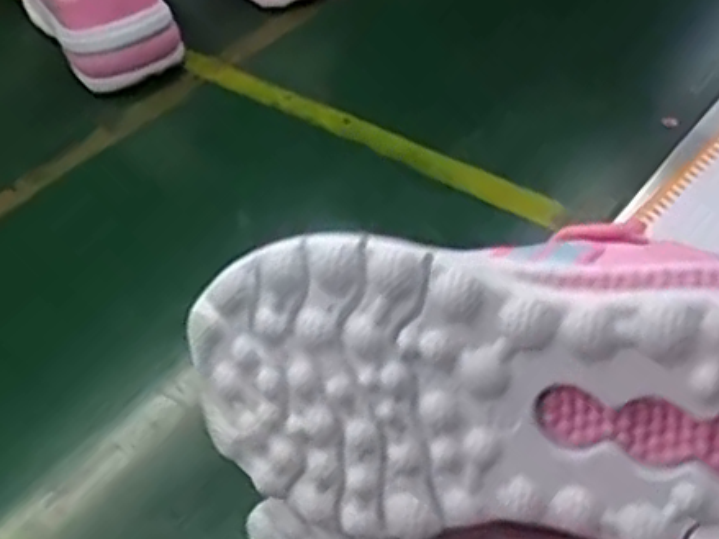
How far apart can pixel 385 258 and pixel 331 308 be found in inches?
0.91

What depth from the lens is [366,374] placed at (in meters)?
0.252

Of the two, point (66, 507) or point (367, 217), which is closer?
point (66, 507)

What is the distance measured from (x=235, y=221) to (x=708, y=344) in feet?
1.536

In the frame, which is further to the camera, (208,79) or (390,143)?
(208,79)

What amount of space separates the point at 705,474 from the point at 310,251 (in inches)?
4.47

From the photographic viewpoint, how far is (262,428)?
0.929ft

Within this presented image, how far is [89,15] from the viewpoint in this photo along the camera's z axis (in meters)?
0.755

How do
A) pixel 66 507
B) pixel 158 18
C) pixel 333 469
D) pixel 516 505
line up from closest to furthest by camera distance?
pixel 516 505, pixel 333 469, pixel 66 507, pixel 158 18

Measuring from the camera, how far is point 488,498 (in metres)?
0.248

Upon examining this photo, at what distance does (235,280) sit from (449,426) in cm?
7.4

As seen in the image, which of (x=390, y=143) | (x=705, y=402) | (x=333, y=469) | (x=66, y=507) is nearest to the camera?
(x=705, y=402)

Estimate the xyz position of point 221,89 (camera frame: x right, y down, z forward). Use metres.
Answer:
(-0.106, -0.140, 0.744)

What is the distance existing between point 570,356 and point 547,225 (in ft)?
1.278

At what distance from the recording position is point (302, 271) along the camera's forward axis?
25.4cm

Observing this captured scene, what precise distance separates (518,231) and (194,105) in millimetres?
285

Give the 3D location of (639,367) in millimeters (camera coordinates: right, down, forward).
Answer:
(65, 23, 216)

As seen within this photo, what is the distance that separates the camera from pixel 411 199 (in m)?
0.624

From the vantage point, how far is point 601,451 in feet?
0.759

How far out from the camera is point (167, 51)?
0.779m

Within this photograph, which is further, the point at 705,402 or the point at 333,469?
the point at 333,469

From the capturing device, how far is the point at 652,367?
0.215 meters

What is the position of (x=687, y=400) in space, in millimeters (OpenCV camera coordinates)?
(75, 30, 214)
